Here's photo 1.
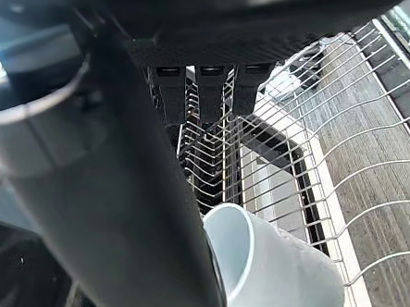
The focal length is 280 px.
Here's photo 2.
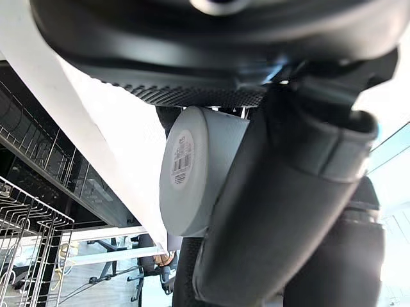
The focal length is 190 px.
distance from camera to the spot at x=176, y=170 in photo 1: 3 inches
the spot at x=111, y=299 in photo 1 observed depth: 3 inches
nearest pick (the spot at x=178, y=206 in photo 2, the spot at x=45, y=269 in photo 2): the spot at x=178, y=206 in photo 2
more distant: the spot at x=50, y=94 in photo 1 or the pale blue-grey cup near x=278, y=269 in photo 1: the pale blue-grey cup near x=278, y=269 in photo 1
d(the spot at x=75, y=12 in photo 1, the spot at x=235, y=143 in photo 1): 21 inches
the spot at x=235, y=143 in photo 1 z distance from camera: 23 inches
